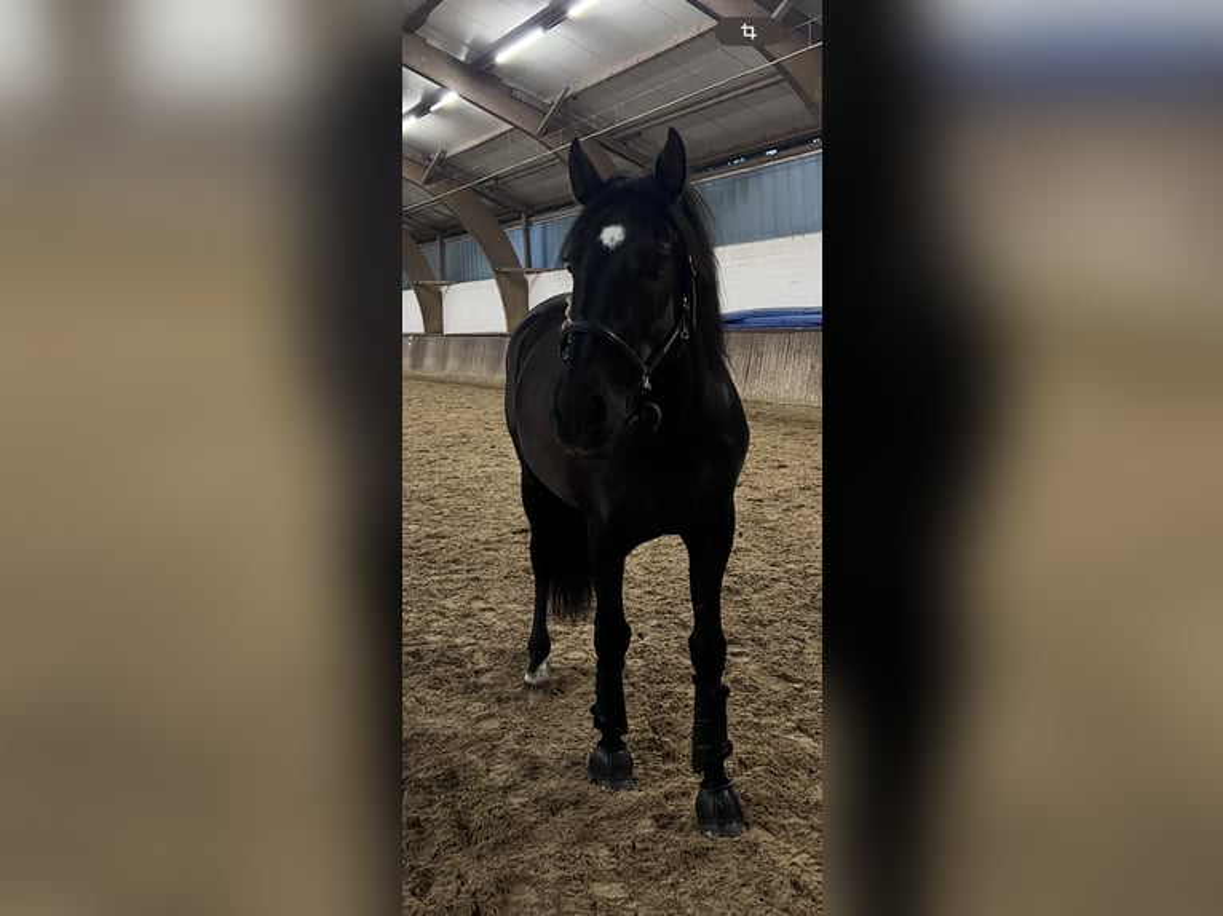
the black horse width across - 0.65 meters
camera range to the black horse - 2.45 meters
